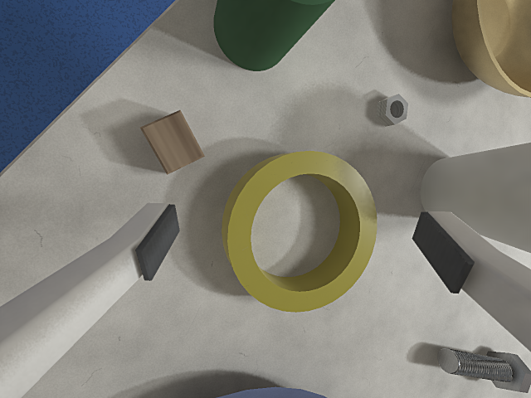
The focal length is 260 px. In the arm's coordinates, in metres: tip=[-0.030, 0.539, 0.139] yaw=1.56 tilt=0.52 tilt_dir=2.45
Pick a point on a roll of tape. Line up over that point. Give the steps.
Roll of tape: at (344, 249)
Going straight down, the gripper lands at: (250, 200)
Offset right in the picture ~ 0.072 m
Offset up in the picture ~ -0.037 m
Picture right, in the arm's axes = (cos(yaw), sin(yaw)) = (cos(1.56), sin(1.56)) = (0.011, 1.000)
Picture up, in the arm's axes = (-sin(yaw), cos(yaw)) = (-1.000, 0.011)
Move = offset right * picture right + offset up * picture up = 0.072 * (0.011, 1.000) + (-0.037) * (-1.000, 0.011) = (0.038, 0.072) m
Target = tip + move = (-0.030, 0.539) + (0.038, 0.072) = (0.008, 0.611) m
Length of the move = sqrt(0.038**2 + 0.072**2) = 0.081 m
Already lined up (within 0.02 m)? 0.081 >= 0.02, so no
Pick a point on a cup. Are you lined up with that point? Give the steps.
Cup: at (485, 192)
Going straight down, the gripper lands at: (250, 200)
Offset right in the picture ~ 0.145 m
Offset up in the picture ~ 0.008 m
Picture right, in the arm's axes = (cos(yaw), sin(yaw)) = (cos(1.56), sin(1.56)) = (0.011, 1.000)
Picture up, in the arm's axes = (-sin(yaw), cos(yaw)) = (-1.000, 0.011)
Move = offset right * picture right + offset up * picture up = 0.145 * (0.011, 1.000) + 0.008 * (-1.000, 0.011) = (-0.006, 0.145) m
Target = tip + move = (-0.030, 0.539) + (-0.006, 0.145) = (-0.036, 0.684) m
Length of the move = sqrt((-0.006)**2 + 0.145**2) = 0.145 m
Lined up (within 0.02 m)? 0.145 >= 0.02, so no
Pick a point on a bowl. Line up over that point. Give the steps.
Bowl: at (502, 39)
Going straight down, the gripper lands at: (250, 200)
Offset right in the picture ~ 0.223 m
Offset up in the picture ~ 0.133 m
Picture right, in the arm's axes = (cos(yaw), sin(yaw)) = (cos(1.56), sin(1.56)) = (0.011, 1.000)
Picture up, in the arm's axes = (-sin(yaw), cos(yaw)) = (-1.000, 0.011)
Move = offset right * picture right + offset up * picture up = 0.223 * (0.011, 1.000) + 0.133 * (-1.000, 0.011) = (-0.131, 0.224) m
Target = tip + move = (-0.030, 0.539) + (-0.131, 0.224) = (-0.161, 0.763) m
Length of the move = sqrt((-0.131)**2 + 0.224**2) = 0.259 m
Already lined up (within 0.02 m)? 0.259 >= 0.02, so no
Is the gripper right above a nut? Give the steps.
Nut: at (397, 110)
Going straight down, the gripper lands at: (250, 200)
Offset right in the picture ~ 0.118 m
Offset up in the picture ~ 0.065 m
Picture right, in the arm's axes = (cos(yaw), sin(yaw)) = (cos(1.56), sin(1.56)) = (0.011, 1.000)
Picture up, in the arm's axes = (-sin(yaw), cos(yaw)) = (-1.000, 0.011)
Move = offset right * picture right + offset up * picture up = 0.118 * (0.011, 1.000) + 0.065 * (-1.000, 0.011) = (-0.064, 0.119) m
Target = tip + move = (-0.030, 0.539) + (-0.064, 0.119) = (-0.094, 0.658) m
Length of the move = sqrt((-0.064)**2 + 0.119**2) = 0.135 m
Lined up (within 0.02 m)? 0.135 >= 0.02, so no
